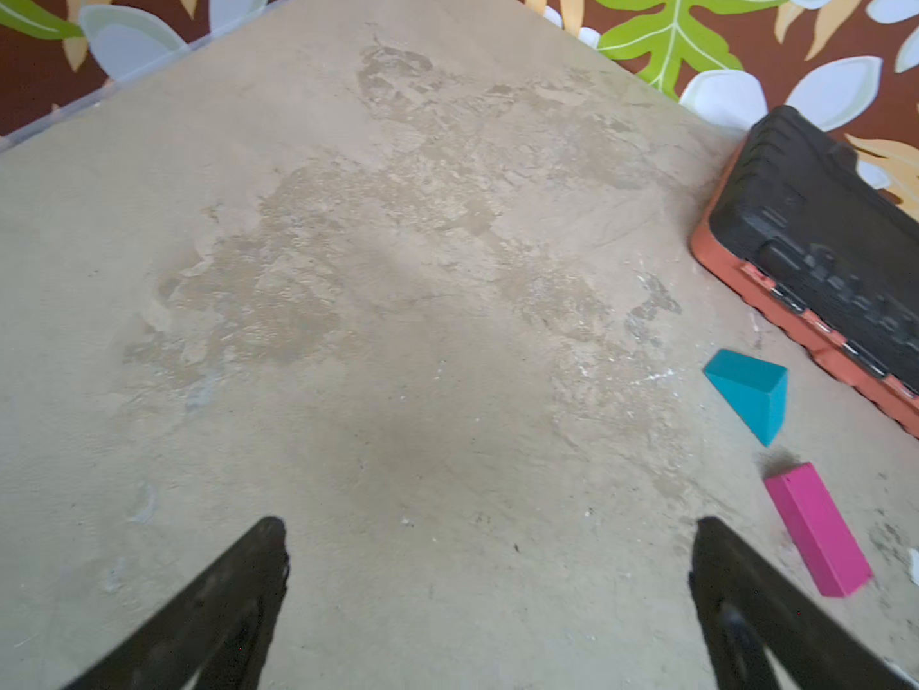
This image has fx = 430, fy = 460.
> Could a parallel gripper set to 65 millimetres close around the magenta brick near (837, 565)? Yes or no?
Yes
